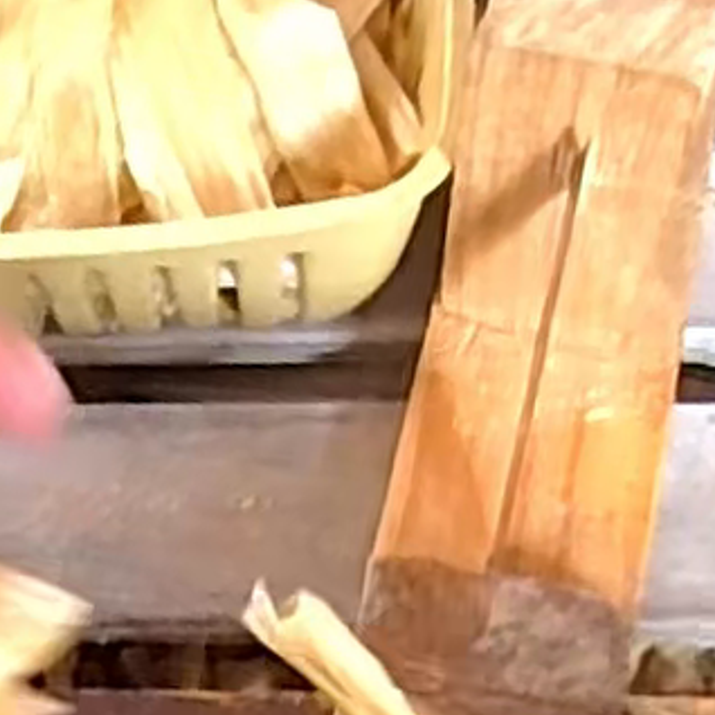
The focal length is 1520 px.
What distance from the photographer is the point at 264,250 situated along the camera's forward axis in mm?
331

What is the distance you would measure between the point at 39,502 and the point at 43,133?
9.2cm

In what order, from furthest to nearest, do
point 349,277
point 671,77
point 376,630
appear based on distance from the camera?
point 349,277 > point 376,630 > point 671,77

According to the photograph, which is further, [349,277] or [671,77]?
[349,277]

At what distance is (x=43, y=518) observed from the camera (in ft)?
1.193

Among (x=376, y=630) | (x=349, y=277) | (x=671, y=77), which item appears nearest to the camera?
(x=671, y=77)

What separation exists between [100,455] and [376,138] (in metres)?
0.102

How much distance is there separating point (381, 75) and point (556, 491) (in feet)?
0.340

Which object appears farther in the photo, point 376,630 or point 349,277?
point 349,277

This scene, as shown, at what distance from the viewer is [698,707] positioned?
0.355 meters

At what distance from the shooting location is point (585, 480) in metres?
0.349

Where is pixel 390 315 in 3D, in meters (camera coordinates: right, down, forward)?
(0.008, -0.010, 0.385)

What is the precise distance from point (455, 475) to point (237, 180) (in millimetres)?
83

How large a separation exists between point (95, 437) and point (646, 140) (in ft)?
0.512

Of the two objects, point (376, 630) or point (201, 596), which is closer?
point (376, 630)

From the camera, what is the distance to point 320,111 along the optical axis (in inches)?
13.46

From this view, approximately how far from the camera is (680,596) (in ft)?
1.186

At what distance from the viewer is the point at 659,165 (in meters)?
0.294

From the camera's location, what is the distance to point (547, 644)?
319 millimetres

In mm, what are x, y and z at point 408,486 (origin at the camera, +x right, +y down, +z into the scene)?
(11, 29, 345)

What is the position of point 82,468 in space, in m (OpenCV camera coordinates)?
(-0.068, 0.027, 0.370)

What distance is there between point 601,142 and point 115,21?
11.4 cm

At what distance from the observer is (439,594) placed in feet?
1.060
